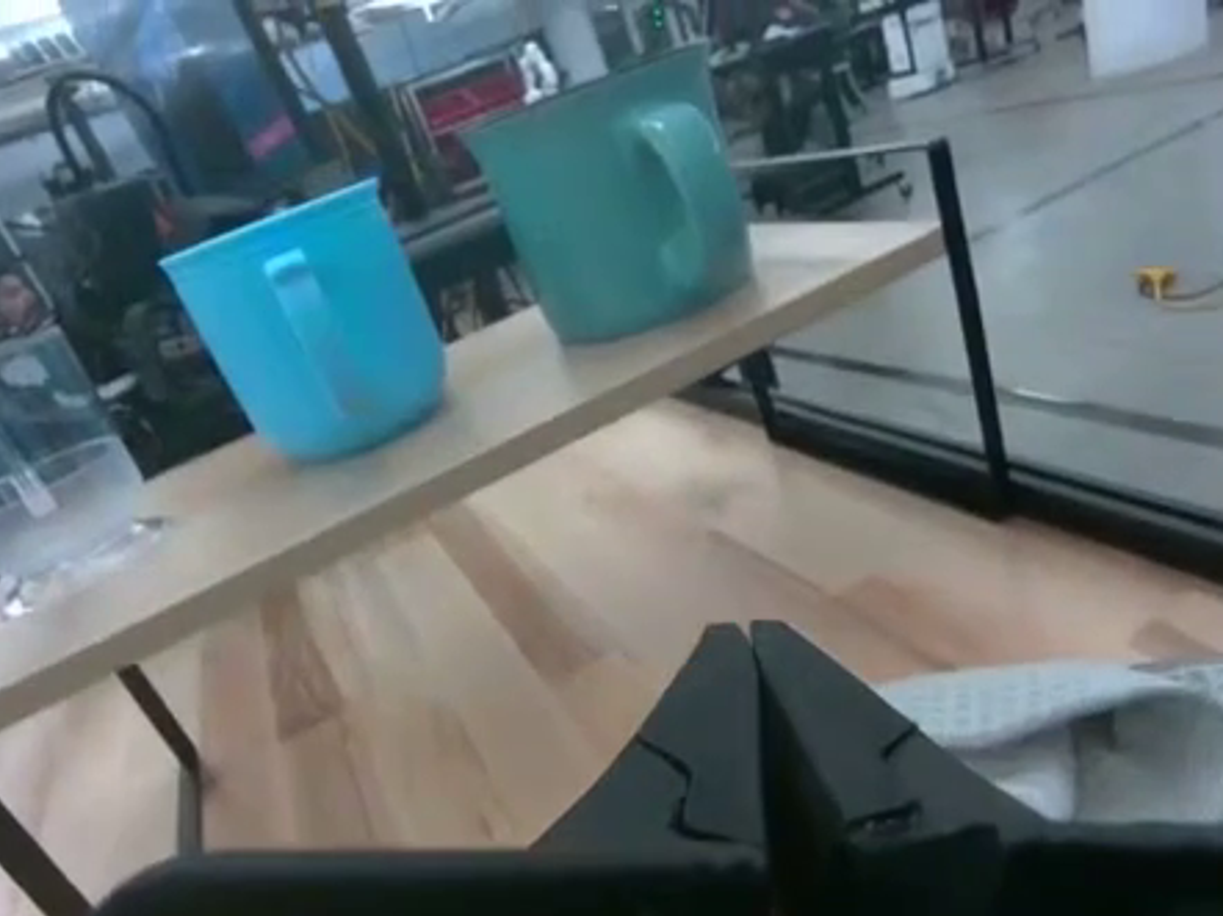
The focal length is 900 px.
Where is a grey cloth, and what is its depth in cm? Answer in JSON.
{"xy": [1141, 731], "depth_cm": 26.1}
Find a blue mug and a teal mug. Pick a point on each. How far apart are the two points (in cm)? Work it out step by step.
Blue mug: at (305, 311), depth ≈ 31.1 cm
Teal mug: at (601, 184), depth ≈ 34.2 cm
Offset across the image ≈ 11.5 cm
Depth offset = 34.2 − 31.1 = 3.1 cm
Distance = √(offset across the image² + depth offset²) = √(11.5² + 3.1²) = 11.9 cm
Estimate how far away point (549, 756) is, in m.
0.39
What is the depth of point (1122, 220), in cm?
328.8
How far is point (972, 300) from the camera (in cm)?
39.4
